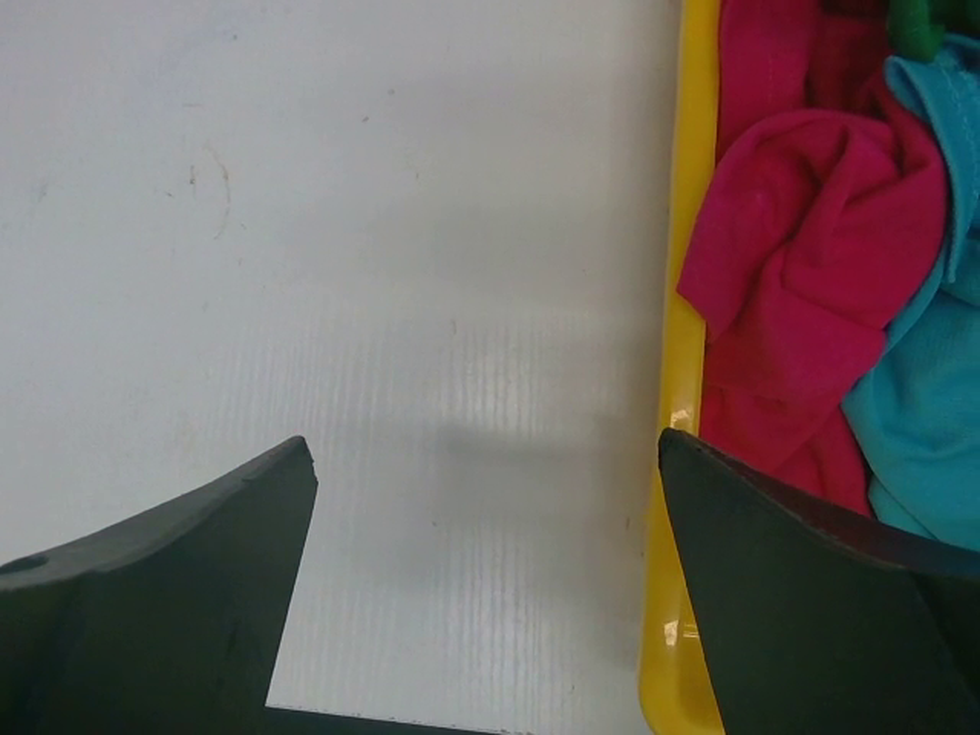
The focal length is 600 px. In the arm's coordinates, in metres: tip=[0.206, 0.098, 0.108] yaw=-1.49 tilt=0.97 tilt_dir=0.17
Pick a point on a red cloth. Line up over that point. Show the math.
Red cloth: pixel (815, 241)
Spot straight below the gripper: (518, 437)
Offset right in the image: about 0.093 m
Offset up in the image: about 0.059 m
Image right, in the arm's axes = (cos(yaw), sin(yaw)) = (cos(-1.49), sin(-1.49)) = (0.081, -0.997)
Image up, in the arm's axes = (-sin(yaw), cos(yaw)) = (0.997, 0.081)
Move = offset right * image right + offset up * image up = 0.093 * (0.081, -0.997) + 0.059 * (0.997, 0.081) = (0.066, -0.088) m
New position = tip + move = (0.206, 0.098) + (0.066, -0.088) = (0.272, 0.010) m
Distance to move = sqrt(0.066^2 + (-0.088)^2) = 0.110 m
Lined up to begin with (within 0.02 m)? 0.110 >= 0.02, so no
